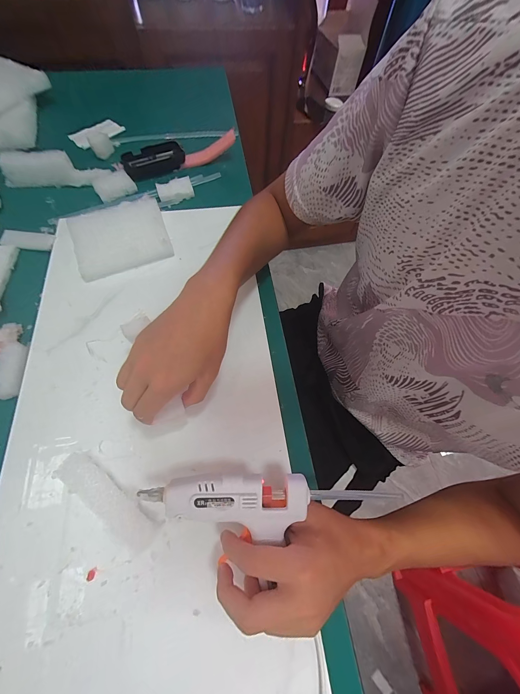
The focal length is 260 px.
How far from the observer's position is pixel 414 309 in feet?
0.75

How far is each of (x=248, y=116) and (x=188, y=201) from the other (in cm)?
58.6

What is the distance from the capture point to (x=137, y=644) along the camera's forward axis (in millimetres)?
223

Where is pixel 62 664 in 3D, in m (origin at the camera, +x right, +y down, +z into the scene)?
(-0.162, 0.260, 0.217)

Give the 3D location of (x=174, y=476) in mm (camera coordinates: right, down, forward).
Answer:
(-90, 136, 278)

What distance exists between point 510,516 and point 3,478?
534 millimetres

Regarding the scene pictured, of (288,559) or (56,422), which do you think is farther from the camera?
(56,422)

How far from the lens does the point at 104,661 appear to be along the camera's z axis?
0.22m

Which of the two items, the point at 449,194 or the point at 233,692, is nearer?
the point at 449,194

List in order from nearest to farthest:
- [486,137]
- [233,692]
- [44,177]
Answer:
[486,137]
[233,692]
[44,177]

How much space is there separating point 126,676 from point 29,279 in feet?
1.52

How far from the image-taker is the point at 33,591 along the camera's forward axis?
0.23 m

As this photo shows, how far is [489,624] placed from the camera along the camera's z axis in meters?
0.58

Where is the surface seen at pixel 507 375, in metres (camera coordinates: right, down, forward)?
(0.180, 0.020, 0.192)

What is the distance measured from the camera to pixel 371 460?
0.44 meters

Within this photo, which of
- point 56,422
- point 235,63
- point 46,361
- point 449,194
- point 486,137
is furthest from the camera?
point 235,63

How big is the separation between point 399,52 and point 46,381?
1.477 ft

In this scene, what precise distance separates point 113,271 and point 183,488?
31.6 cm

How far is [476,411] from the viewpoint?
0.23 meters

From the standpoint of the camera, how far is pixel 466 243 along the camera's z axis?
0.17 meters

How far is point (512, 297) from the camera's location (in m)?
0.17

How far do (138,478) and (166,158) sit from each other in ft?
1.81

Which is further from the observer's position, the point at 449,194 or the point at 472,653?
the point at 472,653
